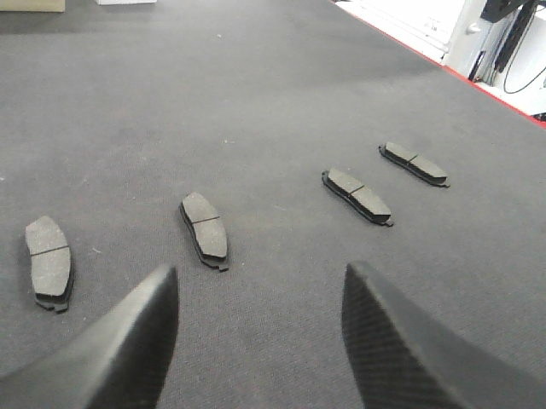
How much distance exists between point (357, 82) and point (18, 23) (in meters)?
0.68

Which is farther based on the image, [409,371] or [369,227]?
[369,227]

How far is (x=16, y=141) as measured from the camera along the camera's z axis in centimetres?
54.1

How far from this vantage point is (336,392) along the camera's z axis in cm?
34.9

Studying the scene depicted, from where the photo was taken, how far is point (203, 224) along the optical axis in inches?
17.87

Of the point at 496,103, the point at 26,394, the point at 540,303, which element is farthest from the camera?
the point at 496,103

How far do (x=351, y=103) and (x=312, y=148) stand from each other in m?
0.19

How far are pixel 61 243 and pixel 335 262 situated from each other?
0.910ft

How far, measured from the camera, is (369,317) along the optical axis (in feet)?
0.33

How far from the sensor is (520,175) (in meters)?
0.66

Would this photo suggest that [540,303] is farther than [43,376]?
Yes

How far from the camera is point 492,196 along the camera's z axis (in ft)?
1.97

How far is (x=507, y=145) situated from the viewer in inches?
28.63

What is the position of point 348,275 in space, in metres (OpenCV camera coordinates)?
(0.025, 0.025, 0.119)

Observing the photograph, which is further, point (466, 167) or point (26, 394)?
point (466, 167)

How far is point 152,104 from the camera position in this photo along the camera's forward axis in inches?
25.97

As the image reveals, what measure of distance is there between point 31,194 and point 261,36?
67.4cm

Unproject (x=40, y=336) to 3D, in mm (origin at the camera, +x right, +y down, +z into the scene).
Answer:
(-179, 123, 347)

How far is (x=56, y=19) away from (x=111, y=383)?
0.97 meters

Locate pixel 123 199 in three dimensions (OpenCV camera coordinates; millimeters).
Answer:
(-156, 15, 484)

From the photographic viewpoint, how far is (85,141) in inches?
22.12

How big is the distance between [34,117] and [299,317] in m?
0.45

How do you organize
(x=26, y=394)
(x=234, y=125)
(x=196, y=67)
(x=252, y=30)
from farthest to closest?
(x=252, y=30) → (x=196, y=67) → (x=234, y=125) → (x=26, y=394)
